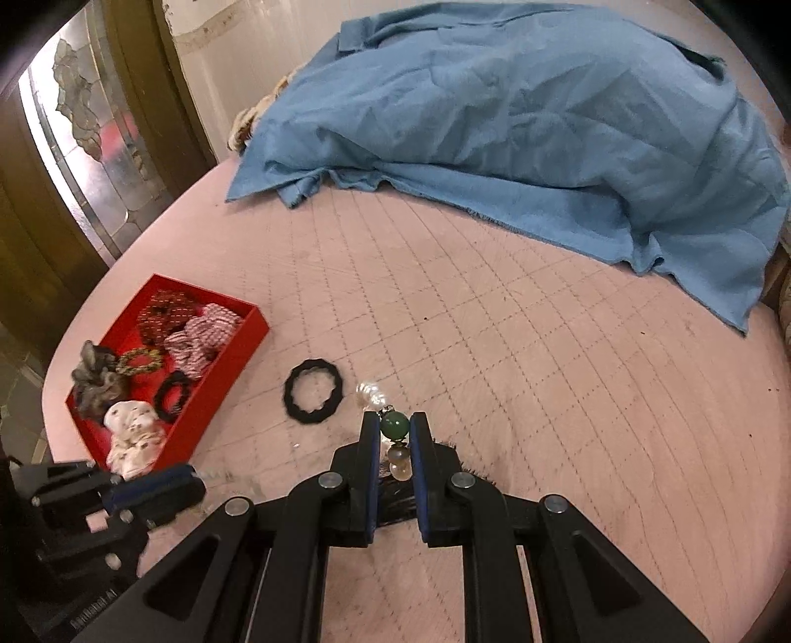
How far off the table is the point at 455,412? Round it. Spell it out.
Zero centimetres.
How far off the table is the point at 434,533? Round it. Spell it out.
Fourteen centimetres.
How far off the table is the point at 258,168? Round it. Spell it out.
Four centimetres.
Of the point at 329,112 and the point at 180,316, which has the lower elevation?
The point at 180,316.
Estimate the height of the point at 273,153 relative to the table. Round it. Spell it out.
Six centimetres.
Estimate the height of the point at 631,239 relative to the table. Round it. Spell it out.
Two centimetres.
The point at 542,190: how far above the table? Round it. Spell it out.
Four centimetres.
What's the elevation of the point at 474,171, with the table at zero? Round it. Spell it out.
Four centimetres.
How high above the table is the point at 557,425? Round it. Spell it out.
Zero centimetres.
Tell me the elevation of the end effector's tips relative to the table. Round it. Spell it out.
Ten centimetres.
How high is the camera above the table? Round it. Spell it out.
Twenty-two centimetres.
